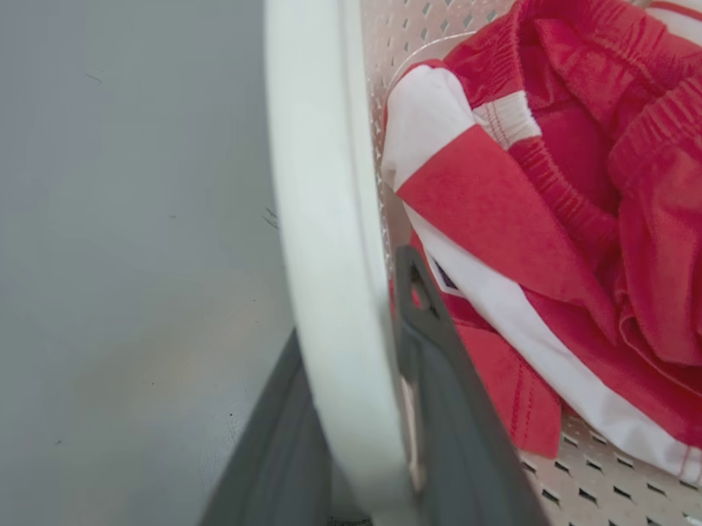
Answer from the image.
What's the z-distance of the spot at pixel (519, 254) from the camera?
14.0 cm

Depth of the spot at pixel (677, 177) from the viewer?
11.7 cm

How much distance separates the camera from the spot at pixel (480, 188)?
14.1 cm

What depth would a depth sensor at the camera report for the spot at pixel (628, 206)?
13.6 cm

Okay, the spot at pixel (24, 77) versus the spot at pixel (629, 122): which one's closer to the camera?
the spot at pixel (629, 122)

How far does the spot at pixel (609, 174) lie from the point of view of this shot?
14.5 cm

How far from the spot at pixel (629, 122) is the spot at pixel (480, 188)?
5.4 cm

